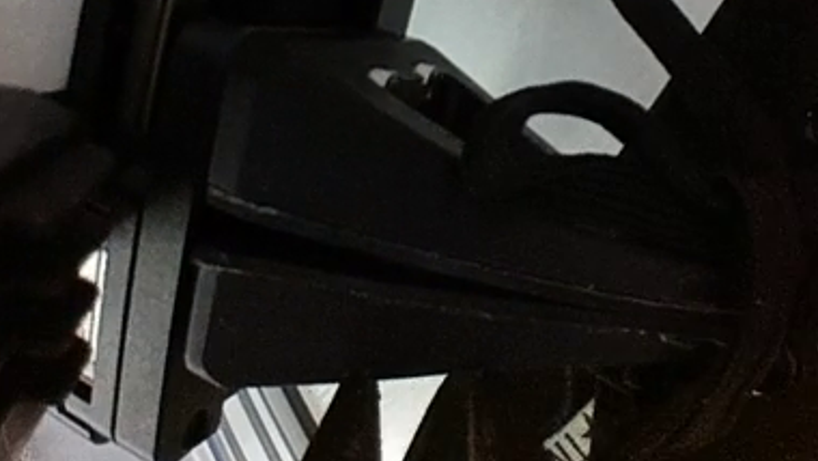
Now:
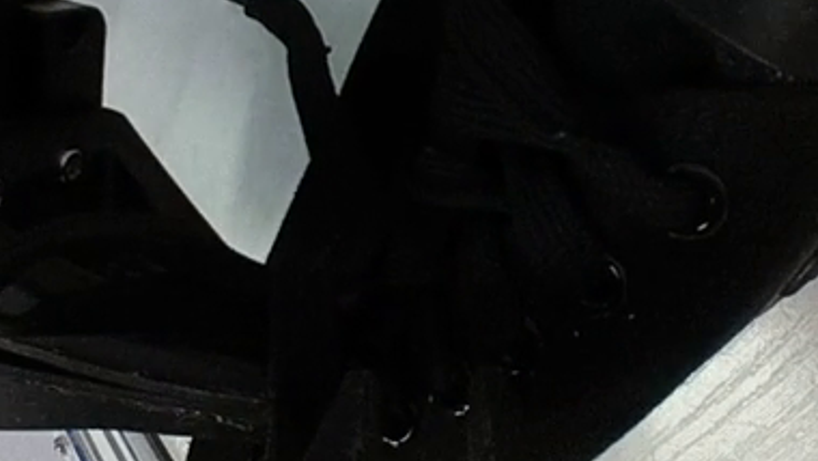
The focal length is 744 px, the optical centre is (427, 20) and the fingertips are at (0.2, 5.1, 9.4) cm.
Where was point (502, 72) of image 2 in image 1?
out of view
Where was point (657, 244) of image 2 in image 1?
out of view
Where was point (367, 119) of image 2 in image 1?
[741, 61]
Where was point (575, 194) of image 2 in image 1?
out of view
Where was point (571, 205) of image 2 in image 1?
out of view
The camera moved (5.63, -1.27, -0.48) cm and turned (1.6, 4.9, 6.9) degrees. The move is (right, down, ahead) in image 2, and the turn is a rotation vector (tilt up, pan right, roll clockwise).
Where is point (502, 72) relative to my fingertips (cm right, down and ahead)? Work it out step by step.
Same point in image 1: out of view, so can't triangulate
Depth ≈ 9.7 cm
Right of the camera = (x - centre x) * depth / focal length = (502 - 427) * 9.7 / 744 = 1.0 cm
Down from the camera = (y - centre y) * depth / focal length = (72 - 20) * 9.7 / 744 = 0.7 cm
Offset = (right, down, depth) - fingertips = (1.0, 0.7, 9.7) - (0.2, 5.1, 9.4) = (0.8, -4.4, 0.3) cm
Between the fingers? no
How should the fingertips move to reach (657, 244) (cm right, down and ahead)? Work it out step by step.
Same point in image 1: out of view, so can't triangulate
Depth ≈ 8.3 cm
Right of the camera ≈ 2.7 cm
Down from the camera ≈ 2.7 cm
Offset = (right, down, depth) - fingertips = (2.7, 2.7, 8.3) - (0.2, 5.1, 9.4) = (2.5, -2.4, -1.1) cm
Between the fingers? no
